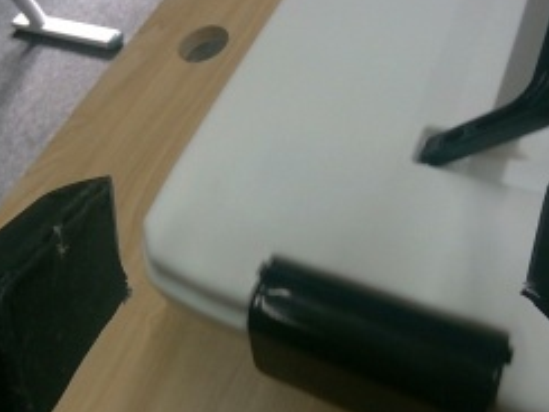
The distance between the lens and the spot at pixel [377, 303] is 13 centimeters.
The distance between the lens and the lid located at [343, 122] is 17 centimeters.
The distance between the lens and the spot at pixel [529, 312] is 12 centimeters.
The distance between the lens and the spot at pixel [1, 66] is 166 centimeters.
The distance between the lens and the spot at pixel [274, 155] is 17 centimeters.
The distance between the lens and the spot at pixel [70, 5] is 173 centimeters.
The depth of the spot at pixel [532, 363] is 12 centimeters.
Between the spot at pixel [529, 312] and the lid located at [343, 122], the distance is 9 centimeters.
